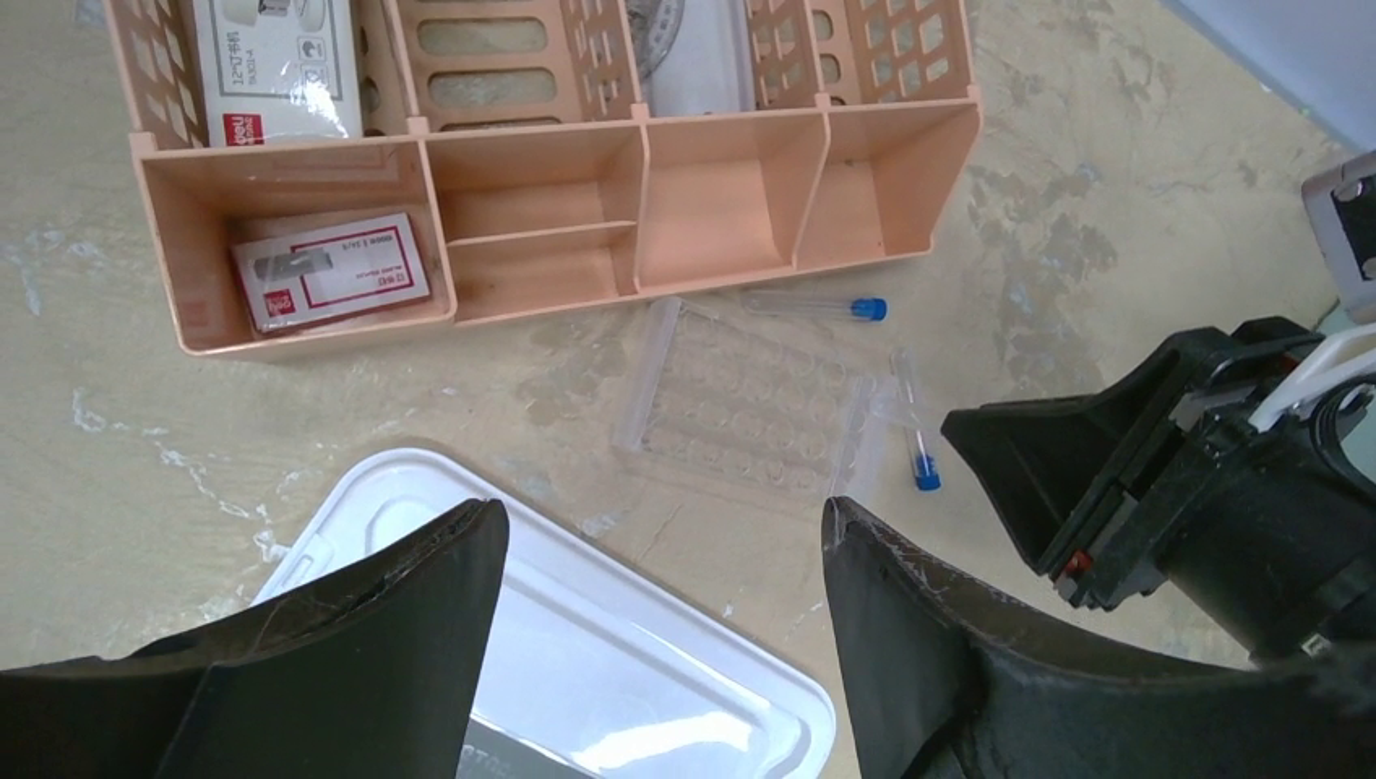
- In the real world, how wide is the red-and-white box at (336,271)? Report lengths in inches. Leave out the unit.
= 1.5
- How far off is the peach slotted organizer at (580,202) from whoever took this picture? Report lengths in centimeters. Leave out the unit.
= 33.2
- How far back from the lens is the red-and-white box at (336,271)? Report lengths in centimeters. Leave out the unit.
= 29.1
